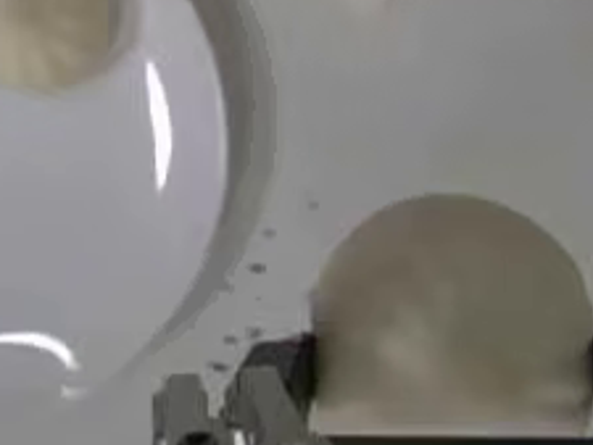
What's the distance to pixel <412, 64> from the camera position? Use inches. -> Somewhere near 19.8 in.
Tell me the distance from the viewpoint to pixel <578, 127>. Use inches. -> About 20.7 in from the camera.
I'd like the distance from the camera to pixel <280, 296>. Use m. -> Around 0.541 m.
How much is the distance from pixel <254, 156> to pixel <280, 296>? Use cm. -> approx 8.9 cm
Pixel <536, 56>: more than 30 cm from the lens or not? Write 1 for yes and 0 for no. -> 1
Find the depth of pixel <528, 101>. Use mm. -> Roughly 517 mm from the viewpoint.
